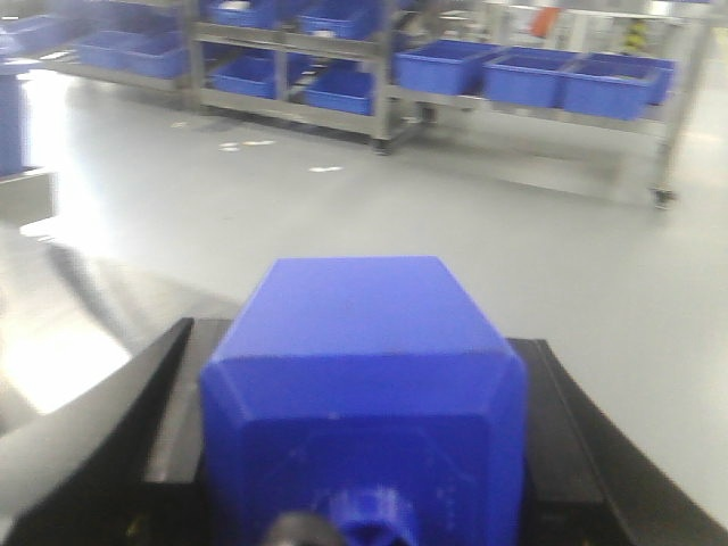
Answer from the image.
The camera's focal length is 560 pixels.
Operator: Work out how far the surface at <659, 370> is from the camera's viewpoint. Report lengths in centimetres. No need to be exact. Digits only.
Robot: 165
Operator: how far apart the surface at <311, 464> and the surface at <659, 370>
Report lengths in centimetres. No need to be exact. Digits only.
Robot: 185
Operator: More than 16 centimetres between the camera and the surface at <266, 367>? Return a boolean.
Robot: False
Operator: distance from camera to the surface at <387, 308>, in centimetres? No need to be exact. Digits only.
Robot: 10
